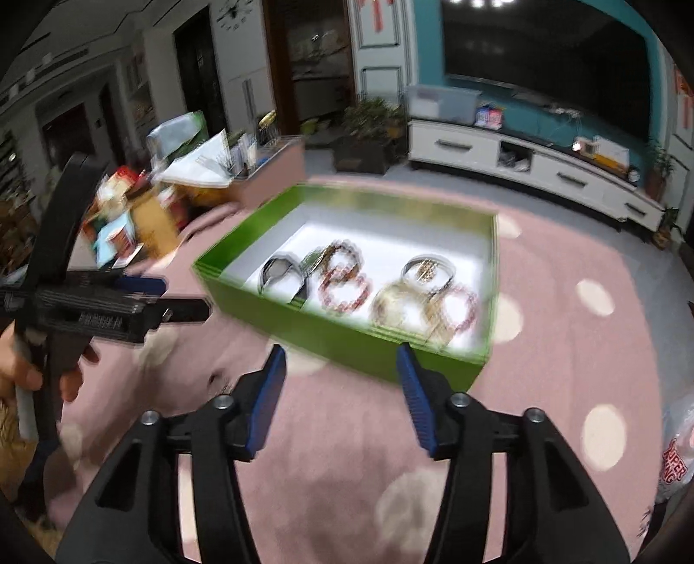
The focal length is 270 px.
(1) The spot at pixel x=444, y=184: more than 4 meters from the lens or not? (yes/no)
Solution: No
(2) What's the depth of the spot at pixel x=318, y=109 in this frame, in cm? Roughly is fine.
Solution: ~290 centimeters
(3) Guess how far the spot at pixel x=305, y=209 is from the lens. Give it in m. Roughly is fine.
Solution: ~0.40 meters
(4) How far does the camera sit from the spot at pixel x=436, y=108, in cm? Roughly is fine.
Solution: ~139 centimeters
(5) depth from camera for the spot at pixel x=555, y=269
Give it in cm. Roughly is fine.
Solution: ~30 centimeters
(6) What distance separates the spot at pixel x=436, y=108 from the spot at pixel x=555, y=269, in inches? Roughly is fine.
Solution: ~62 inches
